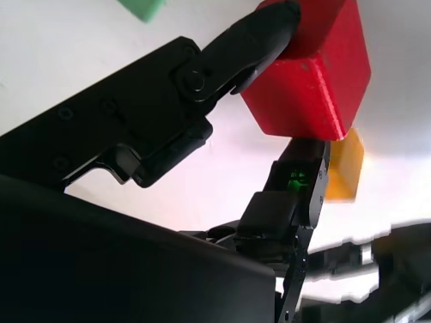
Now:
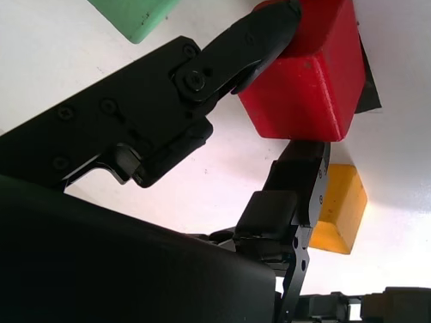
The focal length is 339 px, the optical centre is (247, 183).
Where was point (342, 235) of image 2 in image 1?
[345, 181]
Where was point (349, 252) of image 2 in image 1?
[353, 199]
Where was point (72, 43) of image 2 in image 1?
[80, 39]
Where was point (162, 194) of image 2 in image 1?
[172, 180]
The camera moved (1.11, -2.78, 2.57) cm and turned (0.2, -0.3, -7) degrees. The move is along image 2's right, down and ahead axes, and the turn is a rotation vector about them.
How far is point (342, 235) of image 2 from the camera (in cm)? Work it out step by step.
In image 1: (345, 181)
Lens distortion: small
Corrected for the turn = (345, 181) rotated by (-0.2, 0.3, 7) degrees = (346, 194)
Shift in y = 194 − 235 = -41 px
Pixels from centre = 194 − 183 = 11 px
Depth = (focal length × move down − pixels from centre × move ahead) ÷ shift = (339 × (-2.78) − 11 × 2.57) ÷ (-41) = (-942.42 − 28.27) ÷ (-41) = -970.69 ÷ (-41) = 23.7 cm
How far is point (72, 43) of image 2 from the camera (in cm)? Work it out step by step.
In image 1: (80, 39)
Lens distortion: small
Corrected for the turn = (80, 39) rotated by (-0.2, 0.3, 7) degrees = (101, 22)
Shift in x = 101 − 72 = 29 px
Pixels from centre = 101 − 247 = -146 px
Depth = (focal length × move right − pixels from centre × move ahead) ÷ shift = (339 × 1.11 − (-146) × 2.57) ÷ 29 = (376.29 − (-375.22)) ÷ 29 = 751.51 ÷ 29 = 25.9 cm
